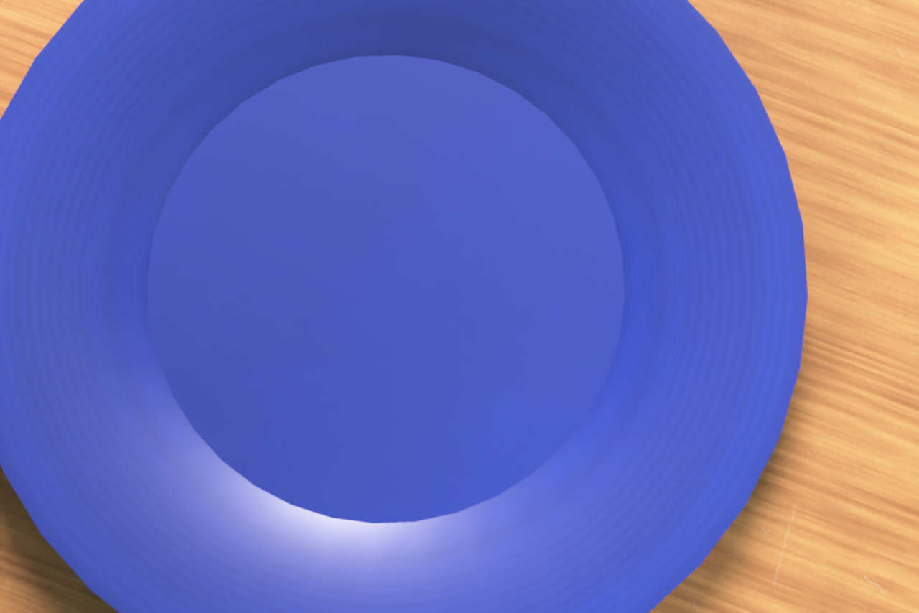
Taking 140 centimetres as the threshold, is the plate seen at (392, 302) beyond it from the camera?
no
Tell me how far into the scene pixel (131, 217) sits, measured from the camera.
about 70.3 centimetres
Pixel (52, 489) is how far from the camera?
about 68.3 centimetres
Range to pixel (480, 166)?
about 70.8 centimetres
distance from camera to pixel (33, 512)?
about 68.1 centimetres
Pixel (832, 32) is how far from the camera?
about 71.9 centimetres
Checking: how far is pixel (233, 314) from my camera right now?
about 70.1 centimetres
Pixel (533, 92) — depth?
about 71.1 centimetres
